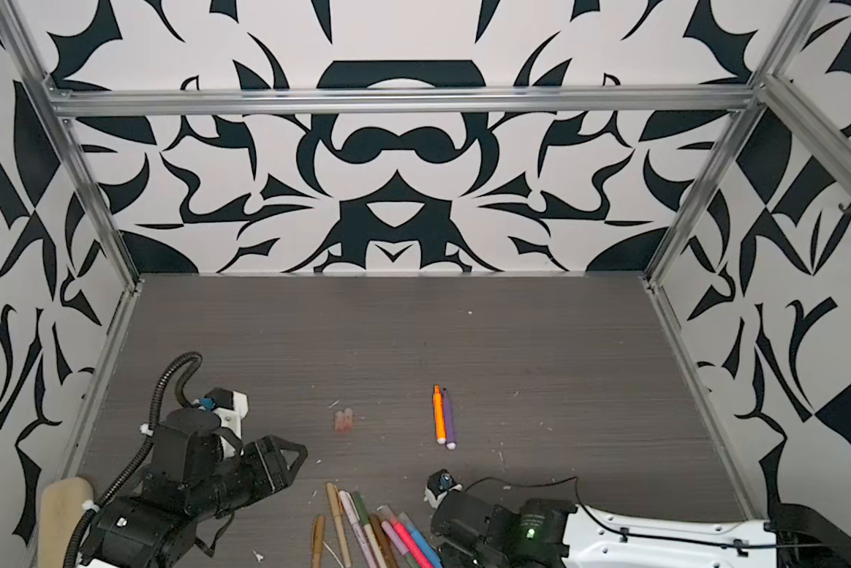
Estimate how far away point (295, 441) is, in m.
0.991
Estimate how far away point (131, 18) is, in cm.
86.2
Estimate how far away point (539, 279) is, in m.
1.247
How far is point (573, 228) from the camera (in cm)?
119.3
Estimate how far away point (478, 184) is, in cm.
110.9
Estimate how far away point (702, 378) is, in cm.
111.9
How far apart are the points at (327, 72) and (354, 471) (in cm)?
67.4
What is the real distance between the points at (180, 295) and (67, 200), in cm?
29.5
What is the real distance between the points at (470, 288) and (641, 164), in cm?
42.2
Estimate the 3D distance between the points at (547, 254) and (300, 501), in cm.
75.9
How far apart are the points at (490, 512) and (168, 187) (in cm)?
86.7
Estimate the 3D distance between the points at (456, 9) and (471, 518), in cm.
74.1
